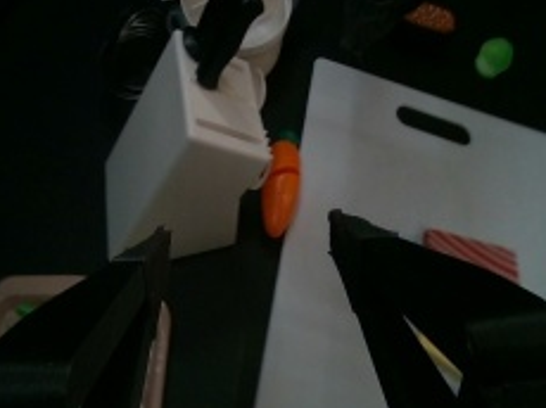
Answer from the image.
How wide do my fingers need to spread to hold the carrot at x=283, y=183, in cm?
3.2 cm
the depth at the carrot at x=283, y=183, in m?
0.335 m
